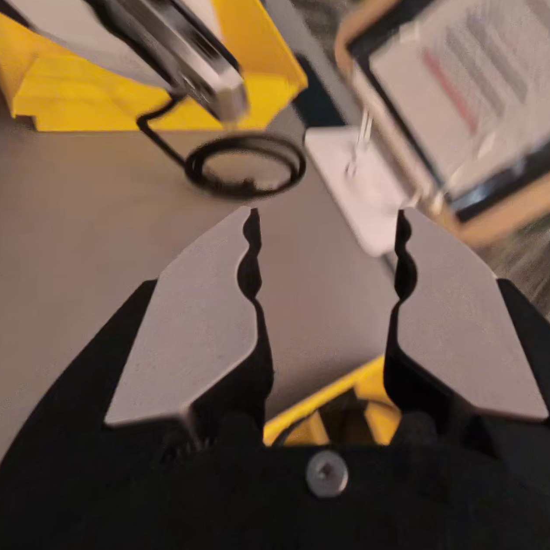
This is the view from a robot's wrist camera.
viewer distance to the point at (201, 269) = 10.0 centimeters
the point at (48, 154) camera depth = 35.2 centimeters
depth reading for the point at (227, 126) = 46.7 centimeters
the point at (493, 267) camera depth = 211.2 centimeters
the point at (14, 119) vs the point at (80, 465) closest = the point at (80, 465)
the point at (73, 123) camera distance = 35.4 centimeters
